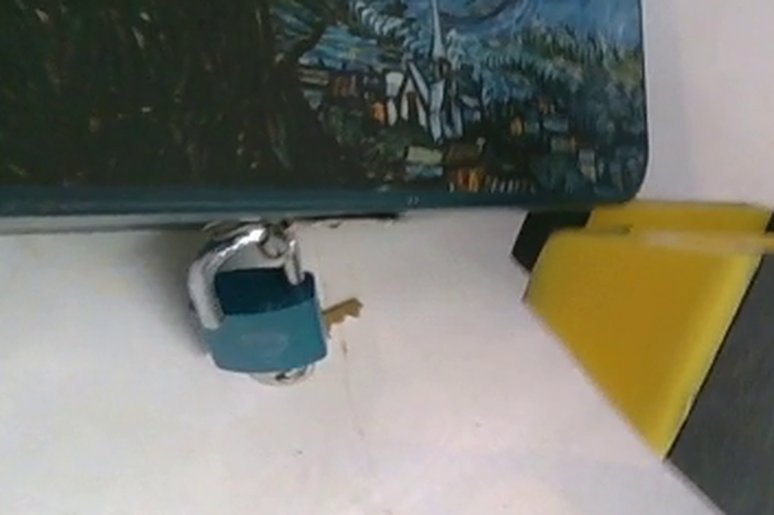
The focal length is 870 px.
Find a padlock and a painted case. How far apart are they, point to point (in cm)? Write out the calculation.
Padlock: pixel (257, 312), depth ≈ 17.4 cm
Painted case: pixel (86, 23), depth ≈ 9.9 cm
Offset across the image ≈ 3.0 cm
Depth offset = 17.4 - 9.9 = 7.5 cm
Distance = √(offset across the image² + depth offset²) = √(3.0² + 7.5²) = 8.1 cm
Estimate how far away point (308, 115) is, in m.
0.123
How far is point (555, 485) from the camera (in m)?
0.305
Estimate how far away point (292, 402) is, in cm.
21.1
